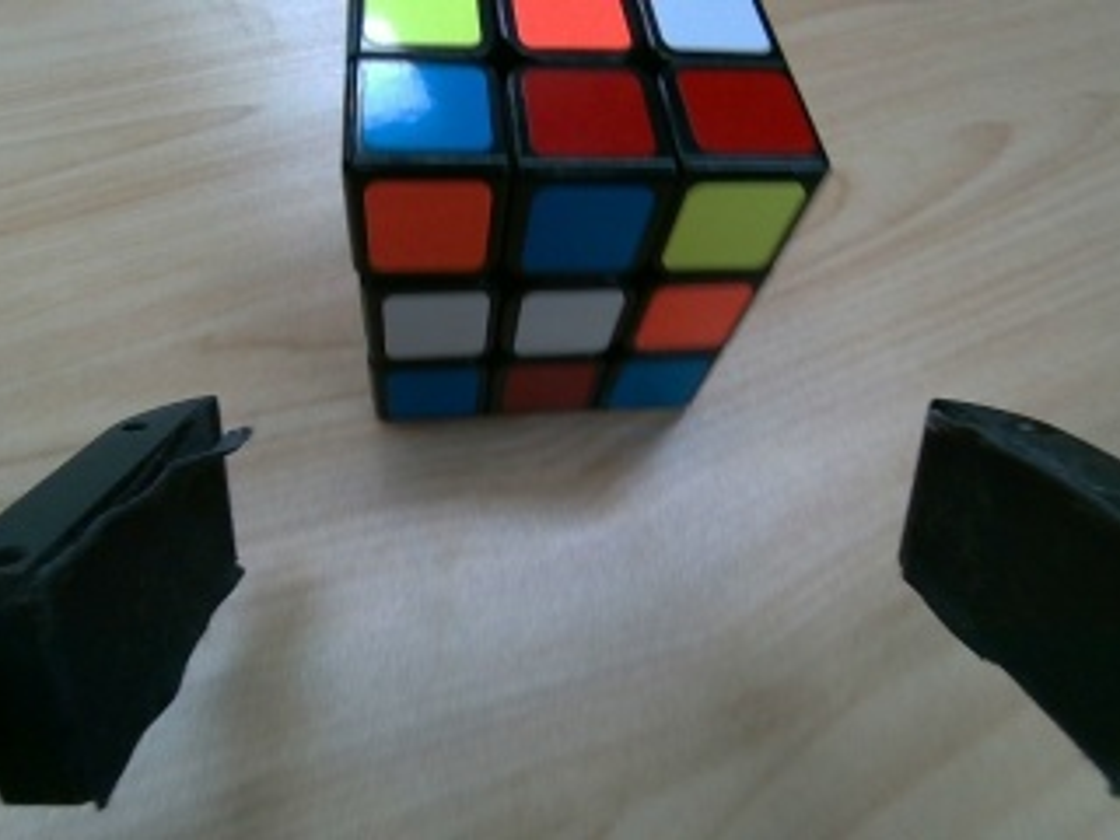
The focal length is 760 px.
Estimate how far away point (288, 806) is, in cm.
10.2
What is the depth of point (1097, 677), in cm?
6.8
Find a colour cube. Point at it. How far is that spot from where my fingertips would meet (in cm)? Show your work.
Where the fingertips would meet: at (558, 463), depth ~ 11.2 cm
Colour cube: at (586, 155), depth ~ 8.7 cm
Forward = object depth - fingertip depth = 8.7 - 11.2 = -2.5 cm
Right of the fingertips ~ 0.1 cm
Down from the fingertips ~ -3.7 cm
Distance = sqrt(forward**2 + right**2 + down**2) = sqrt((-2.5)**2 + 0.1**2 + (-3.7)**2) = 4.5 cm
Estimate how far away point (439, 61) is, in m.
0.082
